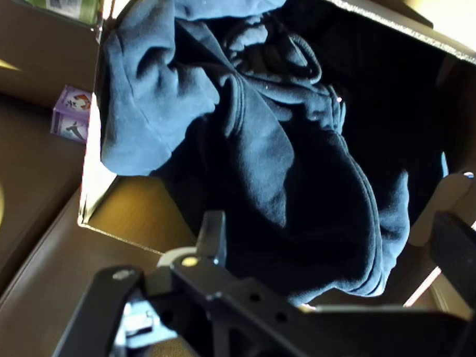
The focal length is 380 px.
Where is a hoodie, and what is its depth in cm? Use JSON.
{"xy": [262, 151], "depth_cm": 36.0}
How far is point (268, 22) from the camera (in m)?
0.434
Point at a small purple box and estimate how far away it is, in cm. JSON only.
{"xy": [72, 114], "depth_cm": 60.3}
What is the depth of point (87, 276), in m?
0.446
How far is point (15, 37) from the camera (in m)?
0.576
